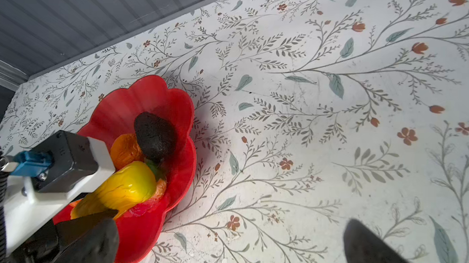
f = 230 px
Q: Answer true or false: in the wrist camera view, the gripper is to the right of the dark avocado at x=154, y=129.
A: true
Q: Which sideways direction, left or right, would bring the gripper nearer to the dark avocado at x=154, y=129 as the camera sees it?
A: left
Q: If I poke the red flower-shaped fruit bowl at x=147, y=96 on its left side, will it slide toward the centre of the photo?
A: yes
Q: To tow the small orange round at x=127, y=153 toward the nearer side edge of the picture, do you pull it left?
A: yes
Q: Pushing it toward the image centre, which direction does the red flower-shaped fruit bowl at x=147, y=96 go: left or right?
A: right
